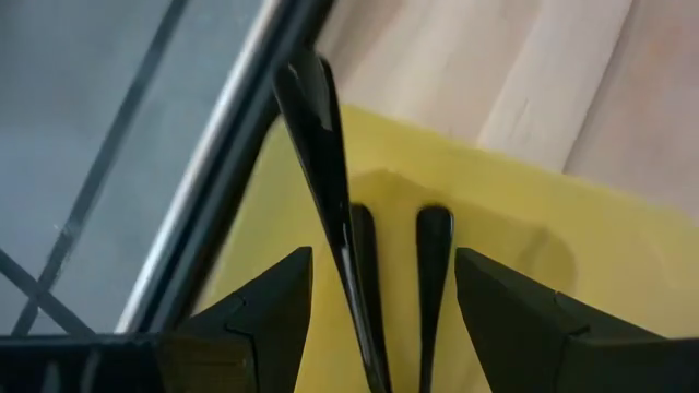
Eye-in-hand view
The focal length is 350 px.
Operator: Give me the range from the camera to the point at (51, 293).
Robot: 1309 mm
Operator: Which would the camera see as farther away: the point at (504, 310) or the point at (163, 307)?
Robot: the point at (163, 307)
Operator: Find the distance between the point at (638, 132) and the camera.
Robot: 144 mm
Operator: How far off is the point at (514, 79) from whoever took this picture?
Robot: 159 mm
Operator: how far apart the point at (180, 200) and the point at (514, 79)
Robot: 173 mm
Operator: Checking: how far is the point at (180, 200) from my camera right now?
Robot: 183 mm
